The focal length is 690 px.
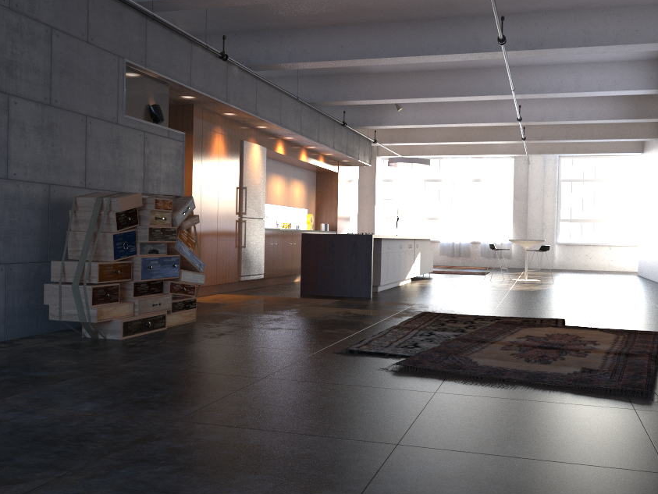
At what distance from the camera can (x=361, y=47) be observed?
32.5ft

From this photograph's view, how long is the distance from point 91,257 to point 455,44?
5971 mm

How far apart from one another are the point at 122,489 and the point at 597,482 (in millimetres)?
1761

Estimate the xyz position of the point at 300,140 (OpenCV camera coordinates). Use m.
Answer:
(-0.53, -2.00, 12.96)

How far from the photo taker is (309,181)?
16.1 m

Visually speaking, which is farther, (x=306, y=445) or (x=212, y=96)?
(x=212, y=96)

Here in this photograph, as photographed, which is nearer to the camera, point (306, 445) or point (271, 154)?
point (306, 445)

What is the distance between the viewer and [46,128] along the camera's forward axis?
6.15 m

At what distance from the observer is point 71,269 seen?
587 centimetres

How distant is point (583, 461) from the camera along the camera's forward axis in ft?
9.39

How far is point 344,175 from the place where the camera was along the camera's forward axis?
16843 millimetres

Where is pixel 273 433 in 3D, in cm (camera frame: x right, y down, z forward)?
(-26, 86, 319)

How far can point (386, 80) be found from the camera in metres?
12.7

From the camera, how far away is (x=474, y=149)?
68.2ft

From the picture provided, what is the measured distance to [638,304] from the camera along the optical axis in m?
10.2

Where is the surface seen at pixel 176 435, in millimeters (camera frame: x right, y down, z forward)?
(-687, 853, 3130)

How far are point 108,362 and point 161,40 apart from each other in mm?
4409

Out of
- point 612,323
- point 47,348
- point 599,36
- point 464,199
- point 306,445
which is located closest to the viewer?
point 306,445

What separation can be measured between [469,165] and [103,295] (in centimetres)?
1926

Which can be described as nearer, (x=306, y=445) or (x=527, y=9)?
(x=306, y=445)

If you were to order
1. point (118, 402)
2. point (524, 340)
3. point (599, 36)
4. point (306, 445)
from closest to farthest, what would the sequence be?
point (306, 445)
point (118, 402)
point (524, 340)
point (599, 36)

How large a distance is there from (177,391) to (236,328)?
271 centimetres

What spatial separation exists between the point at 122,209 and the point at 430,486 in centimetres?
429
